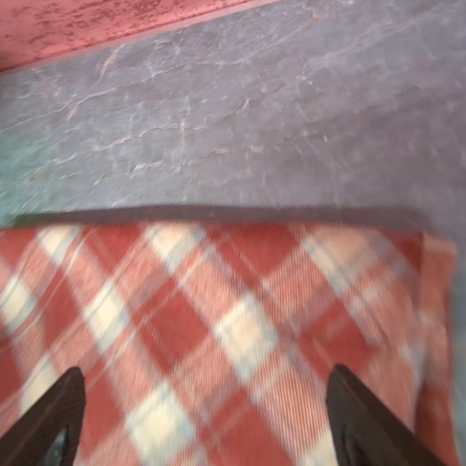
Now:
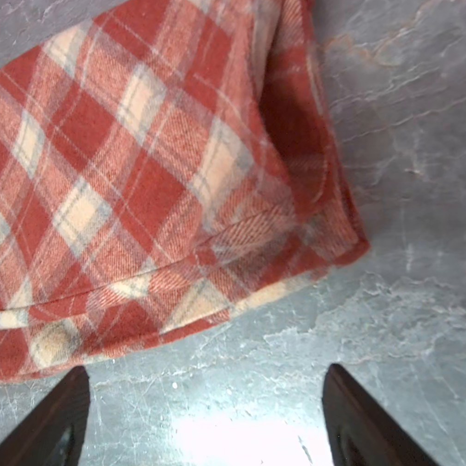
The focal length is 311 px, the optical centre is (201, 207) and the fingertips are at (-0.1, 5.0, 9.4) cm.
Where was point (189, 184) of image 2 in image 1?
[299, 464]
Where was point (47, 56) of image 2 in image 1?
[147, 244]
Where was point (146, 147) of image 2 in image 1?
[249, 390]
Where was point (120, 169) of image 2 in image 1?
[210, 392]
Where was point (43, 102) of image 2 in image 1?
[133, 284]
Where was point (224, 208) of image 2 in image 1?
out of view
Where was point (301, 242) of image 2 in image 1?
out of view
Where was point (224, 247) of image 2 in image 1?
out of view
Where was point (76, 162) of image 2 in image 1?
[162, 364]
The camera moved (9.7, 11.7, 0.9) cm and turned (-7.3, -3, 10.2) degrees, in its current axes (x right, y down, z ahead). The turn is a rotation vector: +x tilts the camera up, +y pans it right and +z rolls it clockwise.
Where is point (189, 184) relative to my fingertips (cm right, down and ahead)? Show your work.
Match in image 1: (299, 464)
Lens distortion: small, but non-square pixels can throw off triangulation
Depth ≈ 19.4 cm
Right of the camera = (x - centre x) × depth / focal length = (189 - 201) × 19.4 / 311 = -0.7 cm
Down from the camera = (y - centre y) × depth / focal length = (184 - 207) × 19.4 / 311 = -1.4 cm
Offset = (right, down, depth) - fingertips = (-0.7, -1.4, 19.4) - (-0.1, 5.0, 9.4) = (-0.6, -6.4, 10.0) cm
Would the fingertips close on that exact spot? no
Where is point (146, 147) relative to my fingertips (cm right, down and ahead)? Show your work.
Match in image 1: (249, 390)
Lens distortion: small, but non-square pixels can throw off triangulation
Depth ≈ 21.2 cm
Right of the camera ≈ -3.7 cm
Down from the camera ≈ -3.8 cm
Offset = (right, down, depth) - fingertips = (-3.7, -3.8, 21.2) - (-0.1, 5.0, 9.4) = (-3.6, -8.8, 11.8) cm
Would the fingertips close on that exact spot? no
